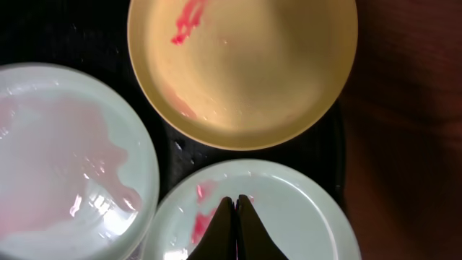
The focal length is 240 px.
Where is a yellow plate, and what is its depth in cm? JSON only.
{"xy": [242, 61], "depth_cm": 20.0}
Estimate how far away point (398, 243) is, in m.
0.25
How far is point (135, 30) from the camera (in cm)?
18.8
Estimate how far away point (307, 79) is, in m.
0.19
